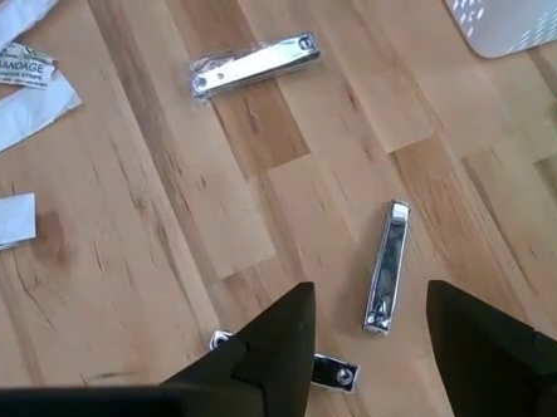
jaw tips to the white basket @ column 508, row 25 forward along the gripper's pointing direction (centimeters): 18.2
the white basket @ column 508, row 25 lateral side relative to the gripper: right
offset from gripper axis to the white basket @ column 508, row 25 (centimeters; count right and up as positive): (9.4, 8.4)
